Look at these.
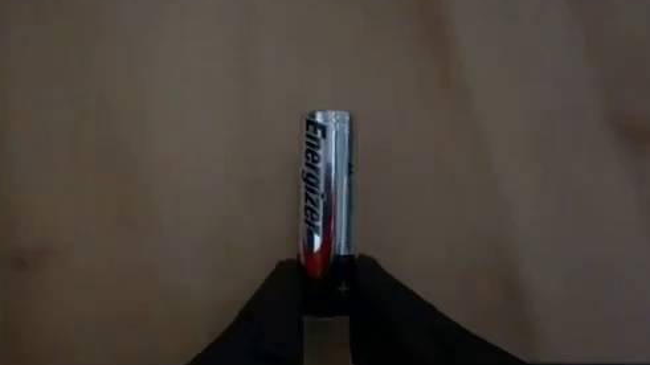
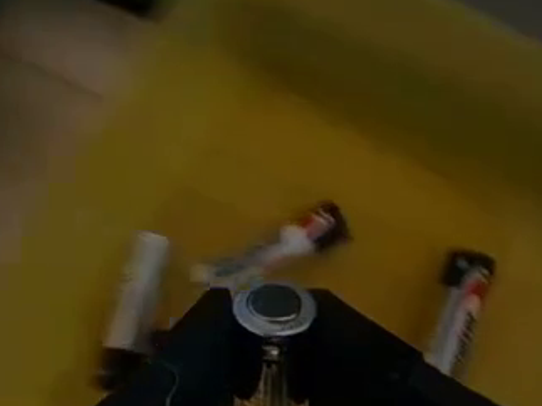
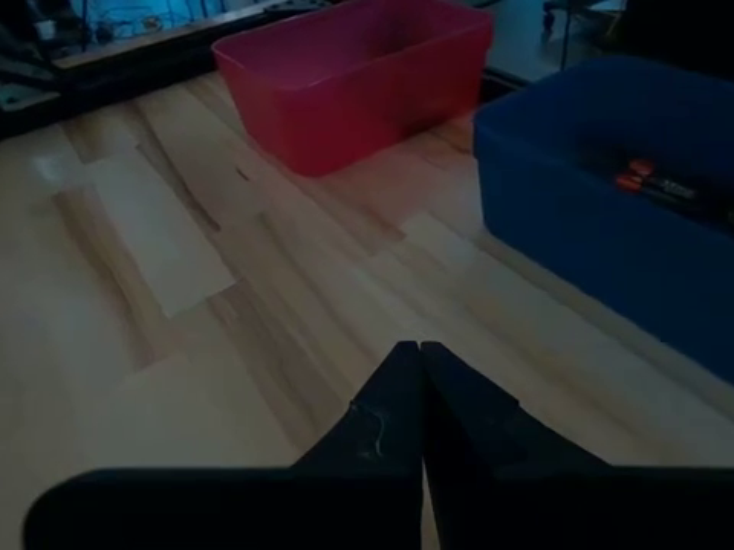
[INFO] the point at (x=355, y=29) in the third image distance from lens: 42.8 centimeters
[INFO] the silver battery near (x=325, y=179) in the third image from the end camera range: 9.6 centimeters
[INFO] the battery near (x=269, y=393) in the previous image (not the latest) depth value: 9.2 centimeters
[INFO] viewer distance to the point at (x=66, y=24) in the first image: 11.4 centimeters
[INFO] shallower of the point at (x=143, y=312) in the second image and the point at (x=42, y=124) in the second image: The point at (x=143, y=312) in the second image
